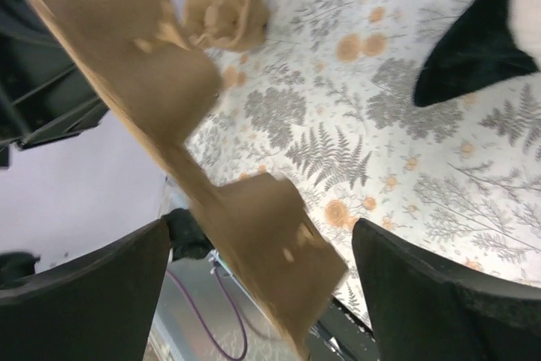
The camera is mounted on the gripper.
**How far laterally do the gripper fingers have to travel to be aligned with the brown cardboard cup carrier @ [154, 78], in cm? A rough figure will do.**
left by 4 cm

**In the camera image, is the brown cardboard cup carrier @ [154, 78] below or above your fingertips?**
above

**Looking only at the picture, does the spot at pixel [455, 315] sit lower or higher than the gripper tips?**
lower

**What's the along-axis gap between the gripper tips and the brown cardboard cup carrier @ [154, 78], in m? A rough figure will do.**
around 0.03 m

